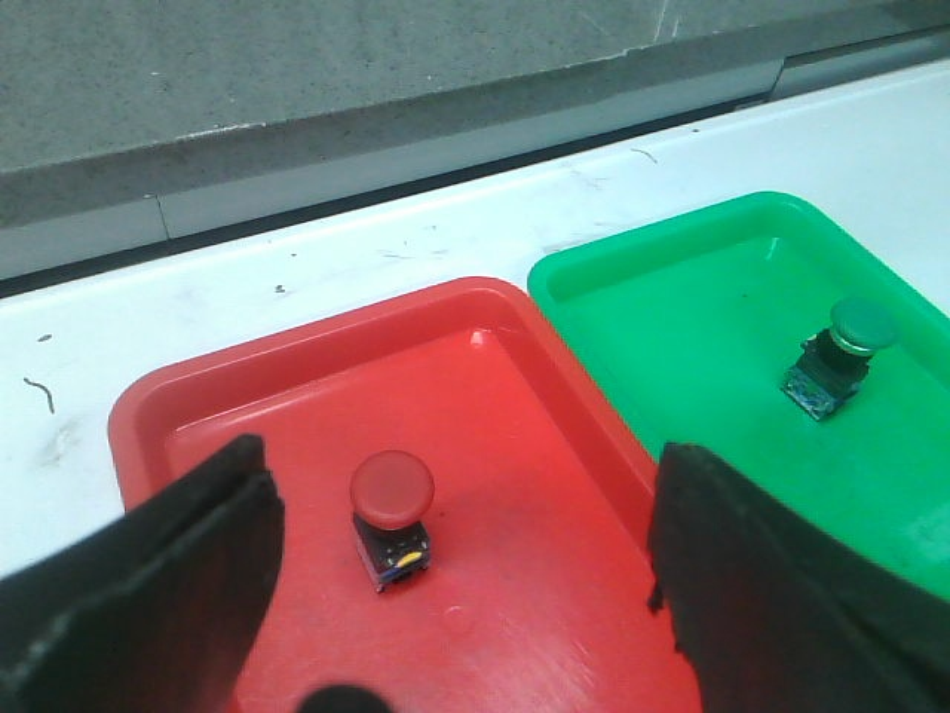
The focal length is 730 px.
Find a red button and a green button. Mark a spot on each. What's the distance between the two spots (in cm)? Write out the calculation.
Red button: at (391, 489), depth ~ 32.7 cm
Green button: at (863, 326), depth ~ 42.2 cm
Difference in the image plane ~ 27.1 cm
Depth difference = 42.2 - 32.7 = 9.5 cm
Distance = sqrt(difference in the image plane**2 + depth difference**2) = sqrt(27.1**2 + 9.5**2) = 28.7 cm
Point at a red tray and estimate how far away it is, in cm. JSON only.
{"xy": [526, 617], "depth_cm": 36.8}
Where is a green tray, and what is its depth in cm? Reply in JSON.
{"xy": [688, 312], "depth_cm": 52.6}
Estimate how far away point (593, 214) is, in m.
0.595
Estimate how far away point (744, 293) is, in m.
0.544
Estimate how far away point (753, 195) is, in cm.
58.0
